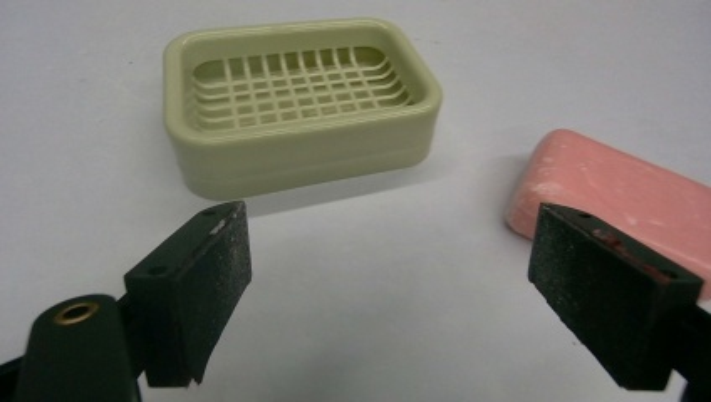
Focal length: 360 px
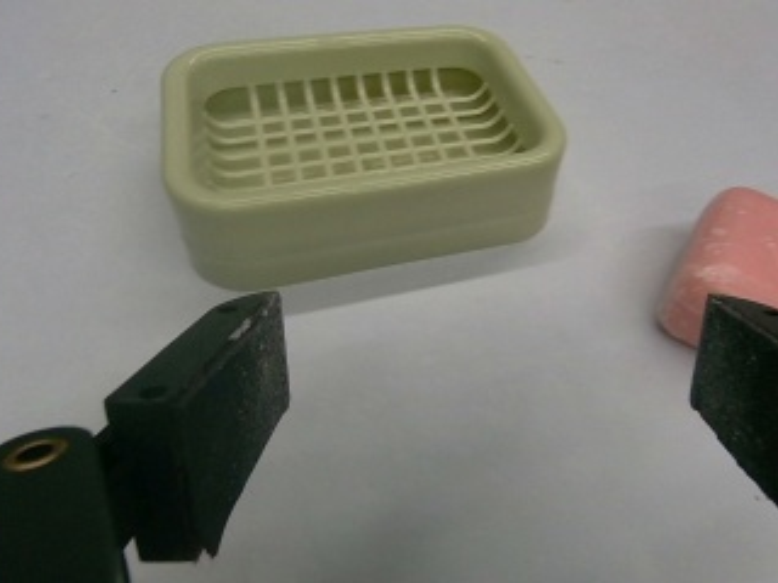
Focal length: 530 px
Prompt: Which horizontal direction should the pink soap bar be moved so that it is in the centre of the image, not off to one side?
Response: left

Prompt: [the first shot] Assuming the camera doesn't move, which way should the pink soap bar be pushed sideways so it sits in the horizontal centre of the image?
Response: left

